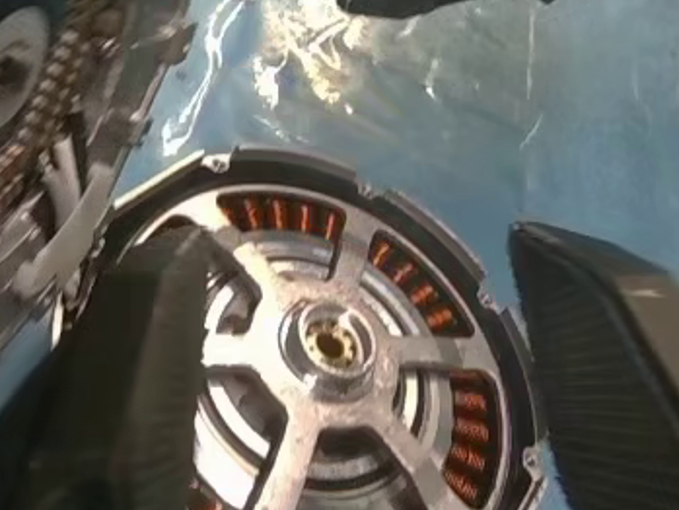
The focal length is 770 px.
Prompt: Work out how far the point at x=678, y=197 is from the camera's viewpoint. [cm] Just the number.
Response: 29.4

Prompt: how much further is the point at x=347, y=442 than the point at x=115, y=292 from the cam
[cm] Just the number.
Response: 5.0

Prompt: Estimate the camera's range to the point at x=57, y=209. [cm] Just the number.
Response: 11.4

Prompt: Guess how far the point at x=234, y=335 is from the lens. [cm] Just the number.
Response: 14.1

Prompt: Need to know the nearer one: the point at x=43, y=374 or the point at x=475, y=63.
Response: point at x=43, y=374

